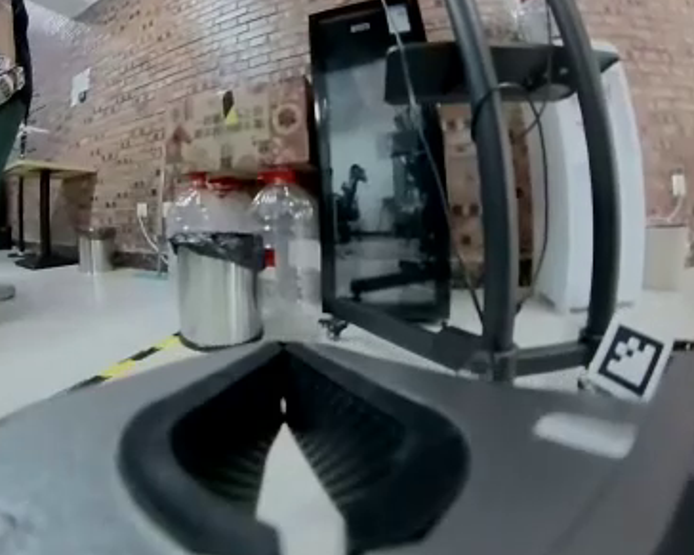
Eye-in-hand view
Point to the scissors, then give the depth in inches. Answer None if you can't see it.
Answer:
None
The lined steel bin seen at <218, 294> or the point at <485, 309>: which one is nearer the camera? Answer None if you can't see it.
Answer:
point at <485, 309>
